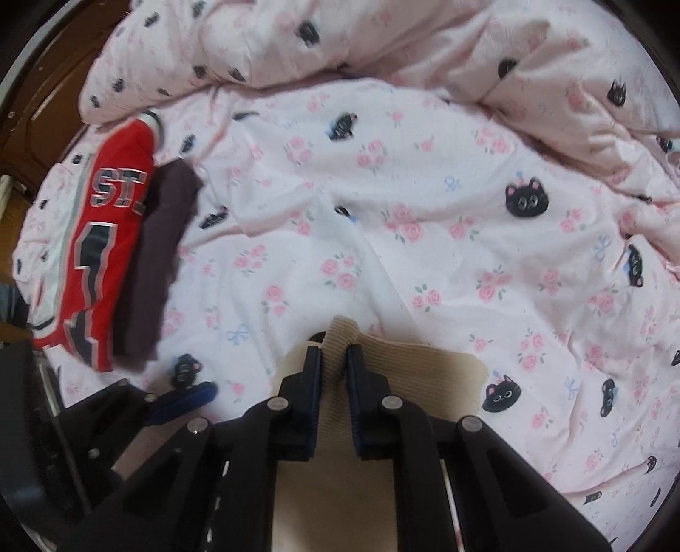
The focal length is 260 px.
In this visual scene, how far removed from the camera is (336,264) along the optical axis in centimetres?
18.0

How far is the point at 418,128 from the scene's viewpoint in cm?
17.3

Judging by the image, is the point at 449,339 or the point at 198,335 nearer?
the point at 449,339

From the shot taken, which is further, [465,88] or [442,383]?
[465,88]

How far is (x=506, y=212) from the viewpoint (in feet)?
0.47

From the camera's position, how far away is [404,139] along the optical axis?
17.9 cm

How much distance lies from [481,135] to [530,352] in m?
0.16

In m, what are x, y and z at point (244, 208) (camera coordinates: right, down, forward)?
(-0.074, -0.062, 0.201)

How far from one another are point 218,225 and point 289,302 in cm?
10.2

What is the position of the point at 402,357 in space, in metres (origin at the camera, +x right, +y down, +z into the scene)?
(0.035, 0.037, 0.125)

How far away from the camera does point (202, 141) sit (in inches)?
10.07

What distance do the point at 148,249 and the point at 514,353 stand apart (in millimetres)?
296

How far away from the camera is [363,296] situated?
168 mm

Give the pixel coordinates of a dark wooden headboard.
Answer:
[47, 85]

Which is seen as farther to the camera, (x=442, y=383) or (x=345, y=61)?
(x=345, y=61)

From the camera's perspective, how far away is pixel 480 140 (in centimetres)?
14.9

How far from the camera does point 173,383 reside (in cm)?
17.0

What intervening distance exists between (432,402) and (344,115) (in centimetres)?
24.2
